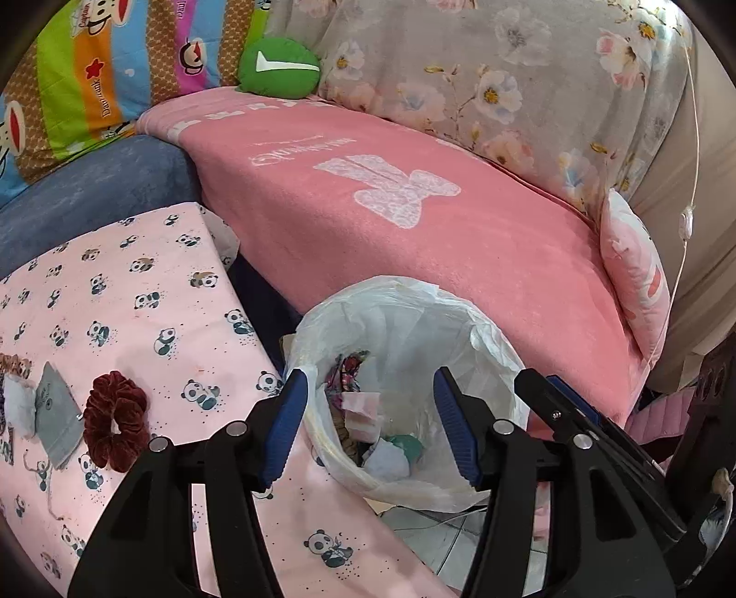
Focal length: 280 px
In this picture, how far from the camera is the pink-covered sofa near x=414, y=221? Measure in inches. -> I'd say 16.0 in.
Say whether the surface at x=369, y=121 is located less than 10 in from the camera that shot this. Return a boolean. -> false
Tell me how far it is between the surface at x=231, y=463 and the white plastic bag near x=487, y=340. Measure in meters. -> Roughly 0.310 m.
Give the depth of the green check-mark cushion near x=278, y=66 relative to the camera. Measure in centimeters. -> Somewhere near 79.4 cm.
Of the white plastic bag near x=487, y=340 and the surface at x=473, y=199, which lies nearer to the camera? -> It looks like the white plastic bag near x=487, y=340 is nearer.
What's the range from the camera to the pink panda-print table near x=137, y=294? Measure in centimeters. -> Looks like 24.7 cm.
